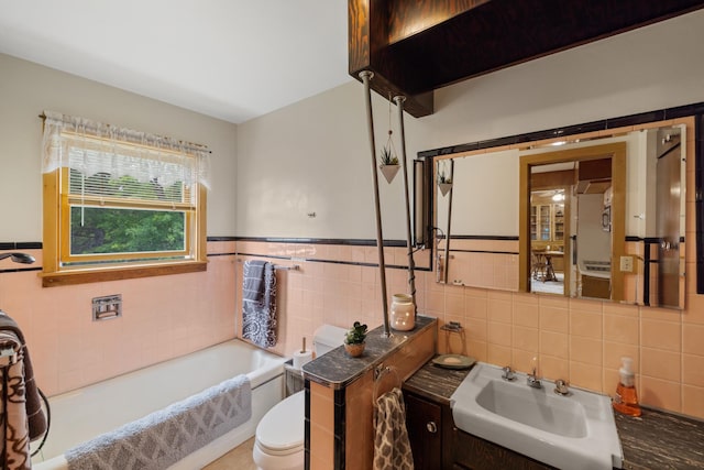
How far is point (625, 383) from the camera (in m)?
1.160
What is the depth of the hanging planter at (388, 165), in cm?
152.2
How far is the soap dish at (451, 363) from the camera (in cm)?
151.3
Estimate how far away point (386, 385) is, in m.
1.204
